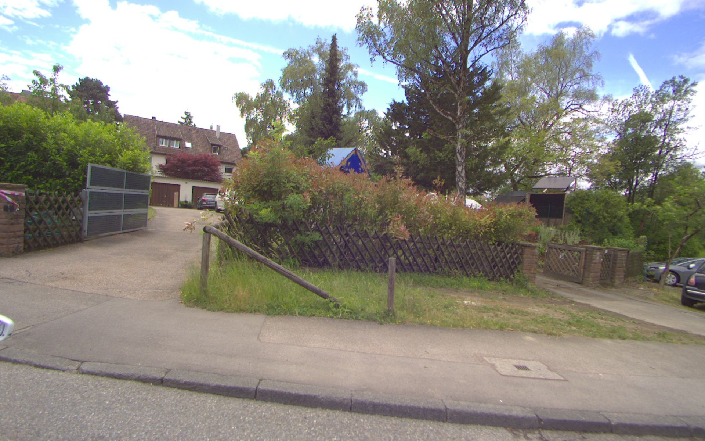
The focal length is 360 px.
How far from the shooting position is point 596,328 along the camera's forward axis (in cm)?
631

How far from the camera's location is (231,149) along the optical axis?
5292 cm

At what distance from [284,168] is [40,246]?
4540mm

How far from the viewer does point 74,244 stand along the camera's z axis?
8.03 metres

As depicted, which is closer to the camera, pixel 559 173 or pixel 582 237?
pixel 582 237

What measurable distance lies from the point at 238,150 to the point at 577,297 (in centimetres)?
5118

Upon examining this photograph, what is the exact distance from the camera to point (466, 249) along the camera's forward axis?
9335 millimetres

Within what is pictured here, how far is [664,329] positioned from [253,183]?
8485 millimetres

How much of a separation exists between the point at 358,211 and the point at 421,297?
7.60ft

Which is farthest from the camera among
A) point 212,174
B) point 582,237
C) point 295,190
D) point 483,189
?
point 212,174

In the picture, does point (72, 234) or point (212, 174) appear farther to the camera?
point (212, 174)

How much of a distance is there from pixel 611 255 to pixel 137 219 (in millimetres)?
15215

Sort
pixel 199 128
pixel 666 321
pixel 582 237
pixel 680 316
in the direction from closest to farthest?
pixel 666 321 < pixel 680 316 < pixel 582 237 < pixel 199 128

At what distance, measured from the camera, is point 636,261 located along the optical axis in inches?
521

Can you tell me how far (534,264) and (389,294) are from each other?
17.5 ft

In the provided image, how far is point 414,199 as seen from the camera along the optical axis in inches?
320

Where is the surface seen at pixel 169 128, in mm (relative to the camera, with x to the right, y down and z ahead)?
(-25672, -13579, 50389)

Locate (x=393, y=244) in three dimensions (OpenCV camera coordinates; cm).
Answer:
(87, 29, 802)

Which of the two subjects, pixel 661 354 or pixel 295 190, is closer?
pixel 661 354

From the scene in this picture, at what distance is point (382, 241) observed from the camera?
7.92 meters

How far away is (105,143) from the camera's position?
10.0m

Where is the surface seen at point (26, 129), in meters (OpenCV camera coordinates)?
(-8.26, -2.43, 9.13)

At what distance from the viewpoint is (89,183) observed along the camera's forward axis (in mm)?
8410
